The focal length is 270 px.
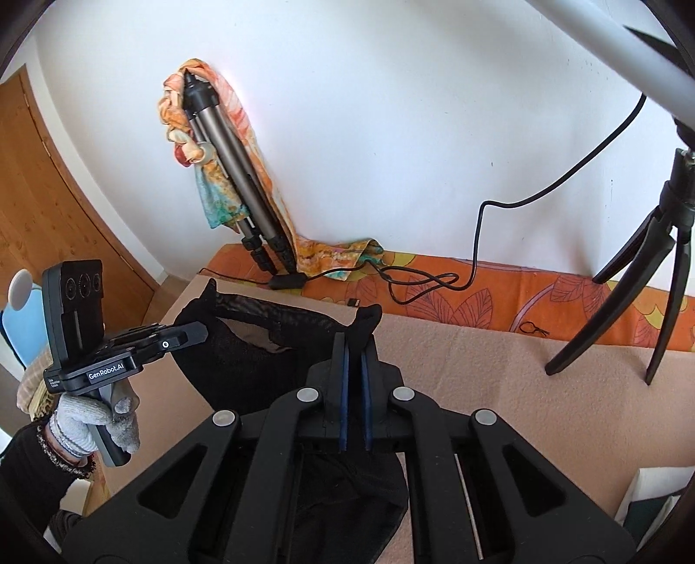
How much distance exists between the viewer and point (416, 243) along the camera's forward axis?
32.0cm

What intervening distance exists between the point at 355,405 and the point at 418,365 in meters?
0.156

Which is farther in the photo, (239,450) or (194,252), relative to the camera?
(194,252)

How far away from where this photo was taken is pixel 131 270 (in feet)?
4.169

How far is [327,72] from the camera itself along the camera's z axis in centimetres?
19.5

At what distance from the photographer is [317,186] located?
311 mm

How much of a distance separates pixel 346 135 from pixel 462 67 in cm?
13.6

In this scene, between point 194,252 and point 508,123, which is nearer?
point 508,123

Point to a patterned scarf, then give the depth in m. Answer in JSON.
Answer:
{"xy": [216, 204], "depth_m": 0.313}

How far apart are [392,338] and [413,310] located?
1.56 inches

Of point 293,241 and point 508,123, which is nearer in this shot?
point 508,123

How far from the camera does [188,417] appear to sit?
281mm

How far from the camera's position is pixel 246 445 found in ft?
0.206

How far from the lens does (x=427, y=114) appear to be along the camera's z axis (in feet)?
0.665

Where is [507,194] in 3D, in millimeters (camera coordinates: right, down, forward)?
(161, -84, 228)

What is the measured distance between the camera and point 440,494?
0.041 m

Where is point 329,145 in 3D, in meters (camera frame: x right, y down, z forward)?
(-0.021, -0.141, 0.262)

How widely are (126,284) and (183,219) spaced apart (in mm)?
1109
